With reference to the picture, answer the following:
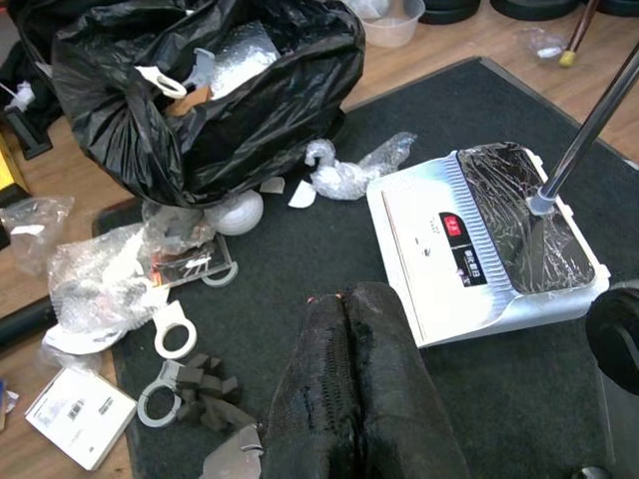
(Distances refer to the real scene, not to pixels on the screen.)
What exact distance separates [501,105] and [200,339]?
0.731 m

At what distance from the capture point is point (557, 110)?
819 millimetres

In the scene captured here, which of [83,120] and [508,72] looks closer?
[83,120]

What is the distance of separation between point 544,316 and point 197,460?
0.475 m

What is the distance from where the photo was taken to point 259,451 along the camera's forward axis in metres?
0.435

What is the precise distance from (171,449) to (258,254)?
30.7cm

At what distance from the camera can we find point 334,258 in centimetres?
66.8

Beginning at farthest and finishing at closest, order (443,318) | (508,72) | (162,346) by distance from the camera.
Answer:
(508,72), (162,346), (443,318)

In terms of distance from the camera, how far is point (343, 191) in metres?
0.698

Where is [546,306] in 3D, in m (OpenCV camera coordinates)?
(0.259, 0.074, 0.478)

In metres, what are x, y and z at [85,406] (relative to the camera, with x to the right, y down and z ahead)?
(-0.340, 0.231, 0.576)

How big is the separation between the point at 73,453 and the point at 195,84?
0.620 metres

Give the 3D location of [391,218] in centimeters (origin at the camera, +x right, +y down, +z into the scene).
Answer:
(9.5, -3.6, 58.3)

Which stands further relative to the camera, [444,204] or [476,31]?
[476,31]

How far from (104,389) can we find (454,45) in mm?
1001

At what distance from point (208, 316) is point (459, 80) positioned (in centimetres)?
71.6

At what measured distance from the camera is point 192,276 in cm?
66.2

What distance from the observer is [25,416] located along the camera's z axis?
0.591m

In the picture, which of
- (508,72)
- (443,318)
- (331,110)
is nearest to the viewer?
(443,318)

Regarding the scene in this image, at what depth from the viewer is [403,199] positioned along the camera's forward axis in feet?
1.934

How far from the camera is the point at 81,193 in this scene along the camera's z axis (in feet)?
2.725

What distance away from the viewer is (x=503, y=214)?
506mm

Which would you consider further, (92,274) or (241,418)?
(92,274)
